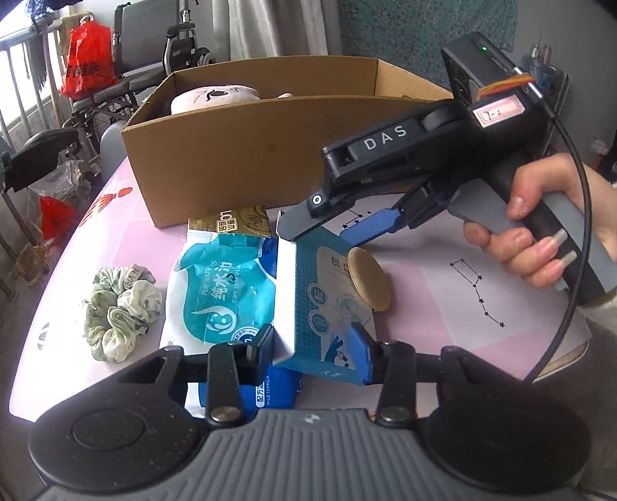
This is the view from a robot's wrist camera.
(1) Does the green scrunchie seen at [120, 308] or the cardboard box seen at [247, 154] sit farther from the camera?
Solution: the cardboard box
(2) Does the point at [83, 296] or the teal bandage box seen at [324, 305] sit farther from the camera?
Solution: the point at [83, 296]
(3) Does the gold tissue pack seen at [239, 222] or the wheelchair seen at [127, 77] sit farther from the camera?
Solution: the wheelchair
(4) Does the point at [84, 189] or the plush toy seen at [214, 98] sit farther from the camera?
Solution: the point at [84, 189]
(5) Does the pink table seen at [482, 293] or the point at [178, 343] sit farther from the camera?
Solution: the pink table seen at [482, 293]
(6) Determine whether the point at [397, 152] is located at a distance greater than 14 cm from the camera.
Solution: no
